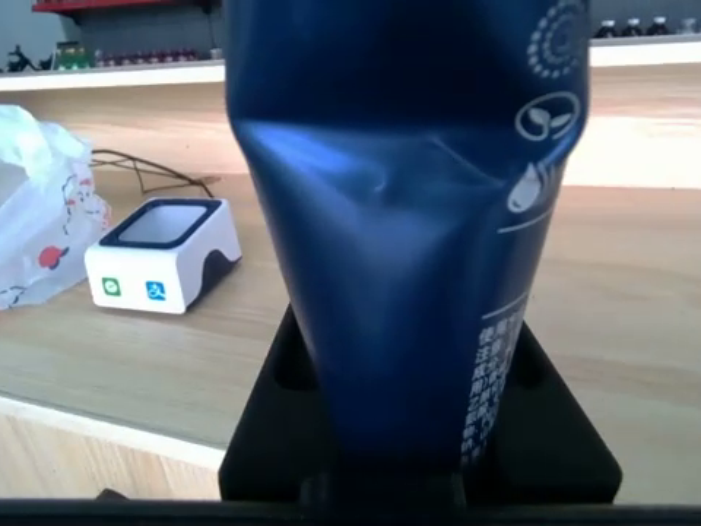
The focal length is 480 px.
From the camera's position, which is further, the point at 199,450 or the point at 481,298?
the point at 199,450

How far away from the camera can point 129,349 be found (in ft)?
1.202

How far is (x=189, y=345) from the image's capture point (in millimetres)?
365

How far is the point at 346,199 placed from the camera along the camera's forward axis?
4.9 cm

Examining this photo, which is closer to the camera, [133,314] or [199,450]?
[199,450]

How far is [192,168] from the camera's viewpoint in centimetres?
84.7

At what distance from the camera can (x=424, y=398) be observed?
6.2cm

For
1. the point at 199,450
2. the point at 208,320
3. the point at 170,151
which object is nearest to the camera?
the point at 199,450

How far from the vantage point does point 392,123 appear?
0.152ft

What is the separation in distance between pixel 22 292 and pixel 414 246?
498mm

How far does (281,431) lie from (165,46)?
2.603 metres

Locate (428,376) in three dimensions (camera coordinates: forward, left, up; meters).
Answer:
(0.060, -0.010, -0.014)

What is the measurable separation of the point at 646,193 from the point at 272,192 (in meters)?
0.581

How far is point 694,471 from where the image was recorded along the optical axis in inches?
9.24

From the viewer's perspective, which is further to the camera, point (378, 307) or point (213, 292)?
point (213, 292)

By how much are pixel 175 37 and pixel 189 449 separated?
2.405 m

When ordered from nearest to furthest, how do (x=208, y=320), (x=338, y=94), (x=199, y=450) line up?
(x=338, y=94)
(x=199, y=450)
(x=208, y=320)

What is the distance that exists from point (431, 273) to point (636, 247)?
448 mm

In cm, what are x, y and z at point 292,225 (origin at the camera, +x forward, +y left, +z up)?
(5.5, 0.6, 0.4)

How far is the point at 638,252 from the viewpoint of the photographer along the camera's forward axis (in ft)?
1.368

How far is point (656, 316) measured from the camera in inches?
13.35

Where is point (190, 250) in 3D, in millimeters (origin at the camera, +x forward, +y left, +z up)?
(407, 134, 10)

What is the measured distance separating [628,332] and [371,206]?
0.342m
